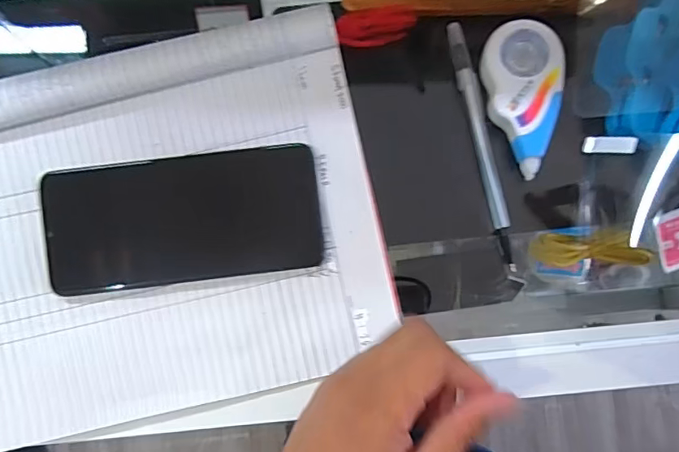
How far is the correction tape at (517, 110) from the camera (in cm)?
29.7
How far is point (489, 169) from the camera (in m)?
0.30
